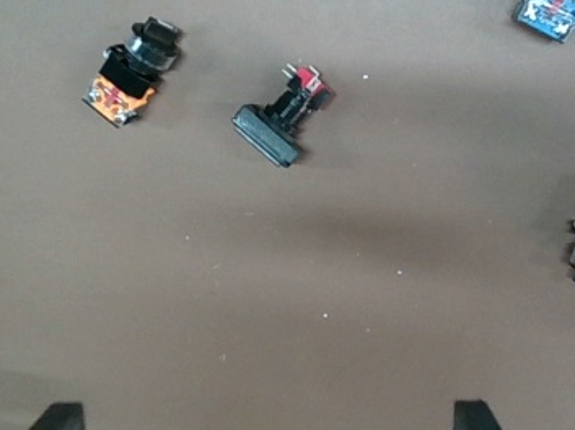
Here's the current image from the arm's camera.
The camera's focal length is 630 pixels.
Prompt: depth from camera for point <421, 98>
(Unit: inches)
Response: 16.7 inches

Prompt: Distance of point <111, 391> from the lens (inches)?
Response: 21.6 inches

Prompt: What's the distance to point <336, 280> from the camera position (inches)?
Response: 18.9 inches

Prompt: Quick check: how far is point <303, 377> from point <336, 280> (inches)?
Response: 3.5 inches

